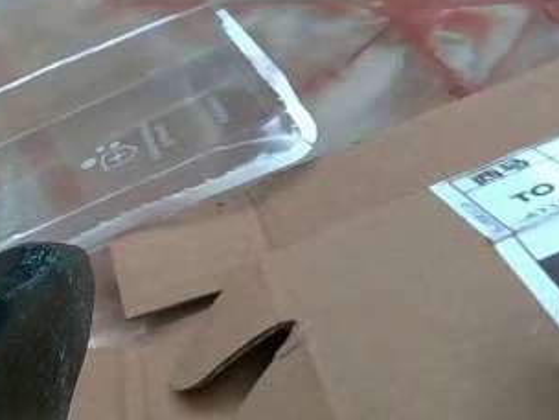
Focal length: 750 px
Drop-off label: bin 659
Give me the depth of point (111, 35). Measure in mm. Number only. 314
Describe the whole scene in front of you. A brown cardboard box with cut or folded flaps fills the lower right, with a white printed label at its right edge. A clear plastic container or package lies at the upper left, and a dark rounded object pokes in at the lower left. Behind them is a surface with a blurry reddish and greyish pattern.
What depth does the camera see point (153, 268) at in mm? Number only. 172
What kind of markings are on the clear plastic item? Small, pale printed symbols
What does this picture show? It shows a clear plastic item beside a labelled brown cardboard box on a patterned surface.
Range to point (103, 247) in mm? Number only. 187
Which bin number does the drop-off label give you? The drop-off label gives bin 659.
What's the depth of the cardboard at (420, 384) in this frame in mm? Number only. 115
